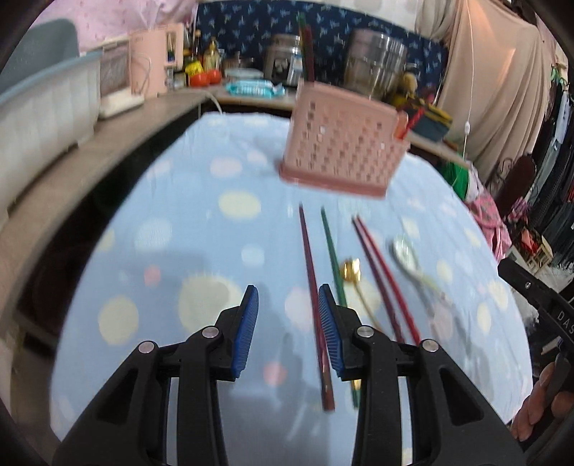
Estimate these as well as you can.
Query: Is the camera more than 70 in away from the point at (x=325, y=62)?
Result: no
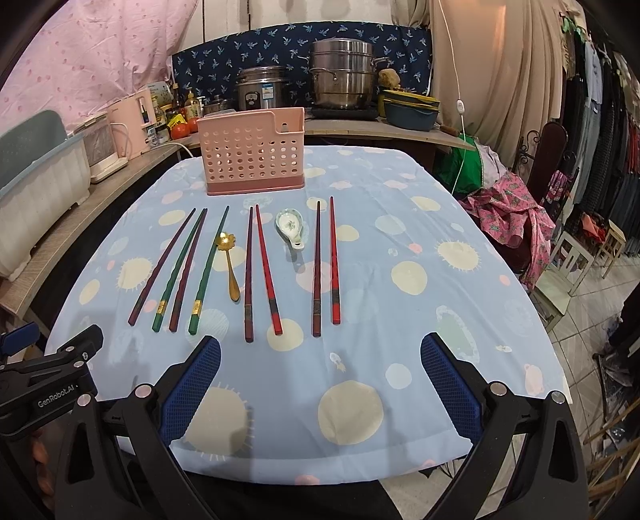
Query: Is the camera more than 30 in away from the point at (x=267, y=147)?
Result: no
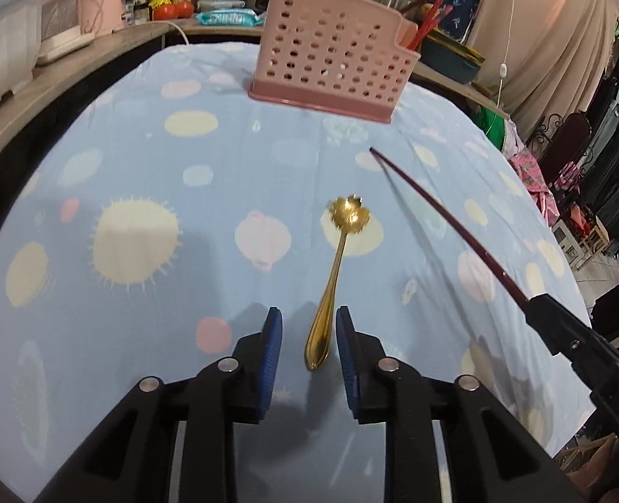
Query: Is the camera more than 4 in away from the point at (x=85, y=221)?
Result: yes
